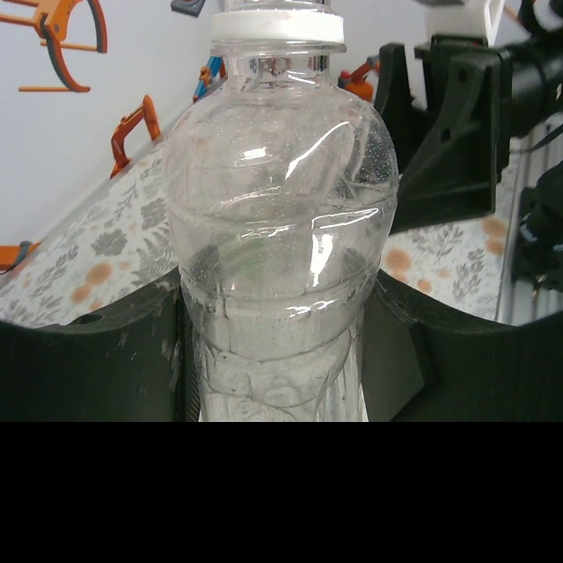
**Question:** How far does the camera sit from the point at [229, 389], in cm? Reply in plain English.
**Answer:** The depth is 8.5cm.

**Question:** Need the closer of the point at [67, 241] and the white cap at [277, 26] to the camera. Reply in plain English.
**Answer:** I'd say the white cap at [277, 26].

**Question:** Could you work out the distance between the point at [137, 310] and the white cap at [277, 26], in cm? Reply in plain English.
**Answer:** ~7.0cm

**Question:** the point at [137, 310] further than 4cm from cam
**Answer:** Yes

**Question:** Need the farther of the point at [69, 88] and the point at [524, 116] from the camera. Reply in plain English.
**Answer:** The point at [69, 88] is the farther one.

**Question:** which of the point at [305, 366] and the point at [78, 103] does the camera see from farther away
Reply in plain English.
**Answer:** Looks like the point at [78, 103].

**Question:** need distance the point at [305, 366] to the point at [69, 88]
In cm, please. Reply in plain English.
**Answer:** Around 68.2cm, point to point.

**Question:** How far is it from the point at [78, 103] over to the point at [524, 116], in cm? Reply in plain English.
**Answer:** I get 67.1cm.

